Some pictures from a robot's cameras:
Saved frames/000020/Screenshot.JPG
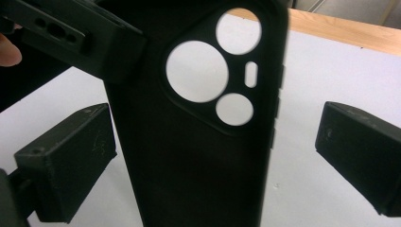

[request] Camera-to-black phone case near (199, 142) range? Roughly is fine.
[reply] It's roughly 0.09 metres from the lens.
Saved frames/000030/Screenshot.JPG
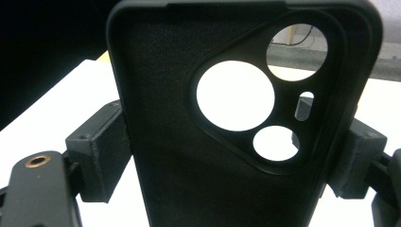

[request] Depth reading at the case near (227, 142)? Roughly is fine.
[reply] Approximately 0.08 metres.
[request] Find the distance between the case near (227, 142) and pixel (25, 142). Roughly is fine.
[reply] Somewhere around 0.55 metres.
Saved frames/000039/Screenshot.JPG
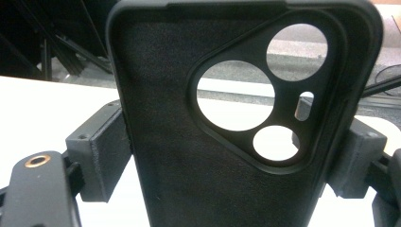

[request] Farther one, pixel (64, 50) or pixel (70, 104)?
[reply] Pixel (64, 50) is the more distant one.
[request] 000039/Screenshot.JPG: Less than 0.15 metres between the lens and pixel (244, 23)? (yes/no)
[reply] Yes.
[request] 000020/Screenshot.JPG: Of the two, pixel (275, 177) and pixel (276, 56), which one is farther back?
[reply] Pixel (275, 177), it's more distant.
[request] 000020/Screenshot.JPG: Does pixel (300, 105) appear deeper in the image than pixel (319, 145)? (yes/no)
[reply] Yes.
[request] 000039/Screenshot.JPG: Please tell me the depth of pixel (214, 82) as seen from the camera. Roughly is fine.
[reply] It's roughly 1.29 metres from the lens.
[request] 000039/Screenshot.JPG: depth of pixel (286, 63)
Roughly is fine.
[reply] 1.32 metres or so.
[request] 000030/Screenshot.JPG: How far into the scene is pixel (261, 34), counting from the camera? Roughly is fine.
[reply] Looks like 0.06 metres.
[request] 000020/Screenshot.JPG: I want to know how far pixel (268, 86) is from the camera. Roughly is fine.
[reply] That's 0.07 metres.
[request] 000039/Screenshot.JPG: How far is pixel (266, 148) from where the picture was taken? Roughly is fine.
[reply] It's about 0.28 metres away.
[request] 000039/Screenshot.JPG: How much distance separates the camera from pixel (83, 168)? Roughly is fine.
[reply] Somewhere near 0.07 metres.
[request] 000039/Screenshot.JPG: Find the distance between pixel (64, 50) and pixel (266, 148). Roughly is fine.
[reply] It comes to 1.45 metres.
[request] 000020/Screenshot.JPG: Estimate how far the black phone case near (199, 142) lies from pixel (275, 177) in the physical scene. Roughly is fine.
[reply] Best guess: 0.15 metres.
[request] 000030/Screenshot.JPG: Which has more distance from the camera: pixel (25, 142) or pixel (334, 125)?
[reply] Pixel (25, 142) is more distant.
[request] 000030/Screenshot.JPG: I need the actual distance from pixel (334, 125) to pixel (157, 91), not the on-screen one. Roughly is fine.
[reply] Roughly 0.06 metres in a straight line.
